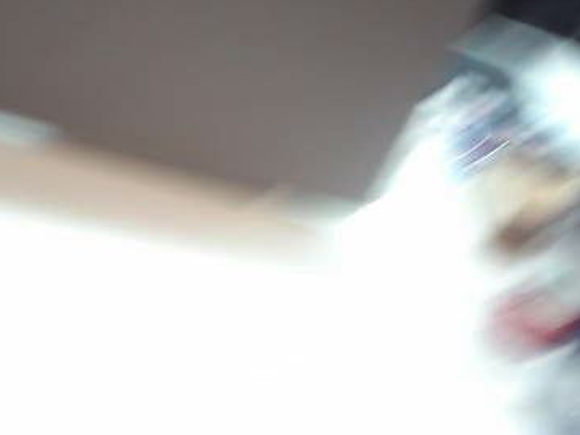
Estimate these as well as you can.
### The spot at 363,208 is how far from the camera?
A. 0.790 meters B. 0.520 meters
A.

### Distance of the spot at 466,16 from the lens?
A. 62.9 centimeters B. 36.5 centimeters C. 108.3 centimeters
A.

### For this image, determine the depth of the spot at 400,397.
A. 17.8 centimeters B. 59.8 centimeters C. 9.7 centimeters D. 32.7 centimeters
B.

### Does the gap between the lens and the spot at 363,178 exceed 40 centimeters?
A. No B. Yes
B.

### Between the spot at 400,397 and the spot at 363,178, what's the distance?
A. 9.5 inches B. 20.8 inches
A.

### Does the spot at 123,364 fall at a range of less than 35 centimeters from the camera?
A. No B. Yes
A.

